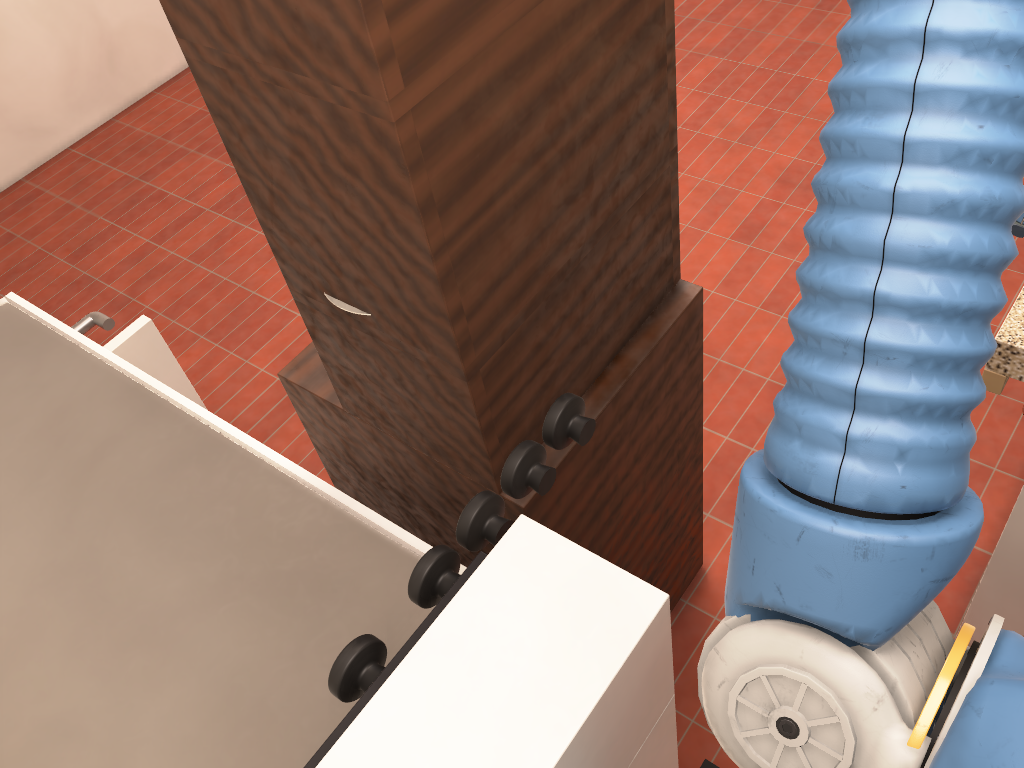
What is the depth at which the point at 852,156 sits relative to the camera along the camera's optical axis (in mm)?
453

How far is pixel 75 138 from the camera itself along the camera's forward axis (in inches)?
147.07

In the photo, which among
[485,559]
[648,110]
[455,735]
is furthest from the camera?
[648,110]

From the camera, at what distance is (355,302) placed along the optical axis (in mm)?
1119

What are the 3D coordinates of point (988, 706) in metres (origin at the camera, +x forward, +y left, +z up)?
(0.438, -0.224, -0.152)

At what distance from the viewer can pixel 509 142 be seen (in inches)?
38.25

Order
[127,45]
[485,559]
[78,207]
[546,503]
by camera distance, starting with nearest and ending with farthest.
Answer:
[485,559]
[546,503]
[78,207]
[127,45]

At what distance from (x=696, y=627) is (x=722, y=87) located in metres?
2.079

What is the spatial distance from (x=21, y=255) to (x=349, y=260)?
8.949 feet

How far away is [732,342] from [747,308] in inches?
5.35

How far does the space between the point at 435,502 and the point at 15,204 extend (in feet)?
9.350

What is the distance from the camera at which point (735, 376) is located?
7.966 ft

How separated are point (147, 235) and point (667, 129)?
8.174 ft

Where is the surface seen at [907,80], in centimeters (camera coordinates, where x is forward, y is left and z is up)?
(42.4, -18.0, 13.8)

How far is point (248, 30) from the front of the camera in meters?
0.863

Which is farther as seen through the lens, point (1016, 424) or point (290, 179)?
point (1016, 424)

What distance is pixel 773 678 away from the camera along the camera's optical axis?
0.503 m

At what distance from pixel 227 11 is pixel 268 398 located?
186.2 cm

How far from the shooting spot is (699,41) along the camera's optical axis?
3529 millimetres

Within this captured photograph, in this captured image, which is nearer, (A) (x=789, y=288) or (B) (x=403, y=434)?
(B) (x=403, y=434)

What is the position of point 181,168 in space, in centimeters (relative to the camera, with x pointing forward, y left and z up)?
(349.6, 124.0, 80.8)

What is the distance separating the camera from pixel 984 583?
1.643 m

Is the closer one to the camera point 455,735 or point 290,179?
point 455,735
